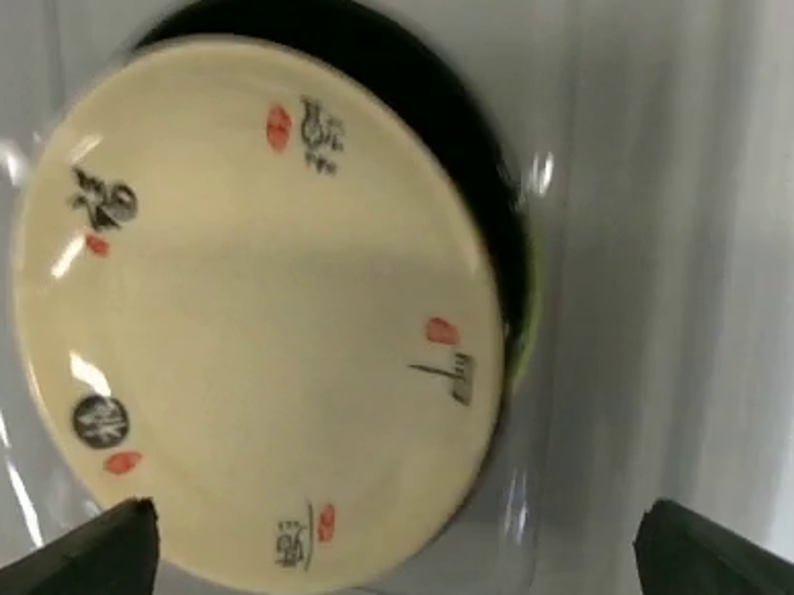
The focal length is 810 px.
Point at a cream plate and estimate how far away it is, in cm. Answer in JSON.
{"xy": [259, 323], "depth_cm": 22.5}
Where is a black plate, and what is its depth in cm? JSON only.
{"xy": [323, 25], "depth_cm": 20.5}
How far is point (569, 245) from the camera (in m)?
0.237
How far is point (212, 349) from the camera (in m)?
0.232
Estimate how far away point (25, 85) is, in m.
0.290
